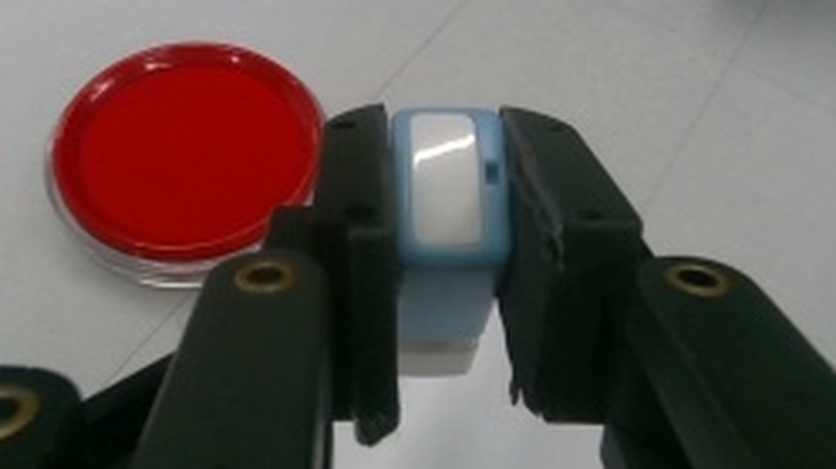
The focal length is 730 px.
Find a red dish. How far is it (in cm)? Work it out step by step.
Location: (183, 153)
Opposite edges: (82, 235), (286, 70)
Size in pixels = sqrt((286 - 82)^2 + (235 - 70)^2) = 262 px
True size ≈ 7.6 cm
Distance from the camera = focal length * true size / size in pixels = 730 * 7.6 / 262 = 21.2 cm
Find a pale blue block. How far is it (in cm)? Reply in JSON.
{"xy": [446, 197], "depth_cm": 10.2}
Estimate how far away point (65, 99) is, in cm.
22.9
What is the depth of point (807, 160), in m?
0.24
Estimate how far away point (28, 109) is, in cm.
22.6
